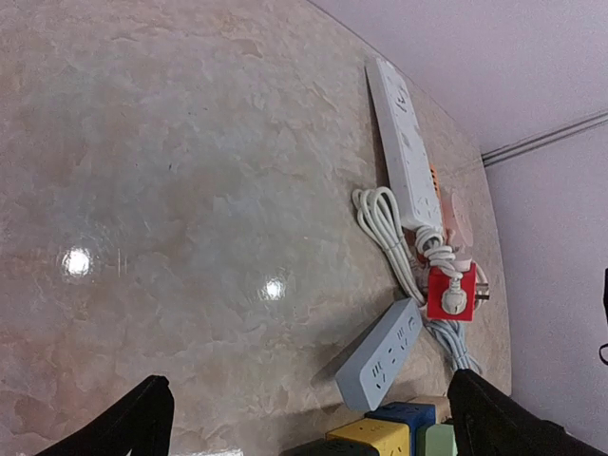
Is the yellow block at 389,437 situated to the left of the gripper?
(A) Yes
(B) No

(B)

Right or left? Which way must the blue block at 416,415 be moved for it to appear horizontally centred in the photo?
(A) left
(B) right

(A)

